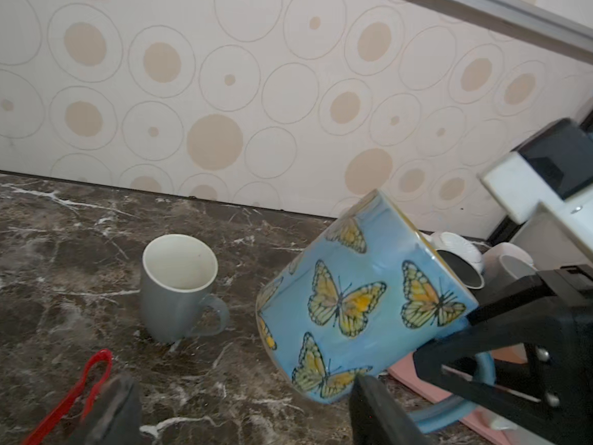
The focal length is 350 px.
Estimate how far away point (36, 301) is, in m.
0.405
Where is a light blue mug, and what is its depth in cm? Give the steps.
Location: (367, 295)
Edges: (281, 369), (431, 246)
Apparent span = √((431 - 281)² + (369 - 246)²) = 194 px
Real span ≈ 11.1 cm
Depth = focal length × real span / apparent span = 350 × 11.1 / 194 = 20.0 cm
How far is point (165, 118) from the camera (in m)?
0.599
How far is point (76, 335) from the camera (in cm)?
38.6
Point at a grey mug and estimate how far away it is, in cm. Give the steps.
Location: (179, 258)
Edges: (169, 234), (189, 336)
Apparent span = √((189 - 169)² + (336 - 234)²) = 104 px
Real span ≈ 11.5 cm
Depth = focal length × real span / apparent span = 350 × 11.5 / 104 = 38.7 cm
